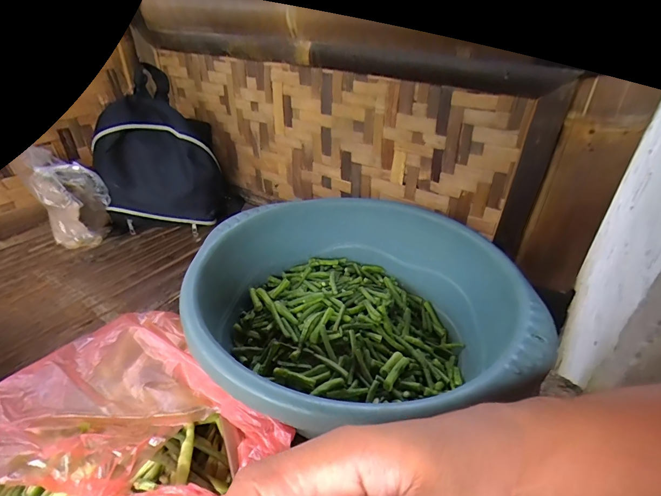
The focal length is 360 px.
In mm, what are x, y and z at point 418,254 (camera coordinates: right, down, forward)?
(127, 9, 521)

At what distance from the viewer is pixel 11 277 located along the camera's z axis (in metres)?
0.600

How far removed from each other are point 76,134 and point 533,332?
891 millimetres

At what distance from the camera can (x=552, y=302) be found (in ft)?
1.840

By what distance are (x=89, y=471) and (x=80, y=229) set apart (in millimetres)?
524

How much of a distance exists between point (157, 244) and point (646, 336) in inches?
42.62

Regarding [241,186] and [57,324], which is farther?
[241,186]

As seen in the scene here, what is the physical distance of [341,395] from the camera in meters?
0.362

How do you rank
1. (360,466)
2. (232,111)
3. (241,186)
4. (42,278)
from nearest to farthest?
(360,466) < (42,278) < (232,111) < (241,186)

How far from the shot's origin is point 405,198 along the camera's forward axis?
63.4 centimetres

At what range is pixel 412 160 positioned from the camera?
597mm

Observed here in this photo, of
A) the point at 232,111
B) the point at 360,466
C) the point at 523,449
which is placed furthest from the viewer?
the point at 232,111

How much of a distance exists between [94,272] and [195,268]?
0.368 m

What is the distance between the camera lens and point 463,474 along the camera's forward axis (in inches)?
5.76

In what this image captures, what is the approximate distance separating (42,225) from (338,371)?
700mm

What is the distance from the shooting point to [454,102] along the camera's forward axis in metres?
0.534

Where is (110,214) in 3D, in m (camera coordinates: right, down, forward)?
(-0.427, -0.066, 0.702)

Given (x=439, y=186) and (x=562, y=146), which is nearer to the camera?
(x=562, y=146)

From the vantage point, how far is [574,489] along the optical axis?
20.6 centimetres

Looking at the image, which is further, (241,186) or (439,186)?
(241,186)

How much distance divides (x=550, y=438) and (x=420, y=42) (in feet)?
1.783

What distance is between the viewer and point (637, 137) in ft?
1.407

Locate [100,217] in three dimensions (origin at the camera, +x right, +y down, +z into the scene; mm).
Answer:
(-444, -59, 696)
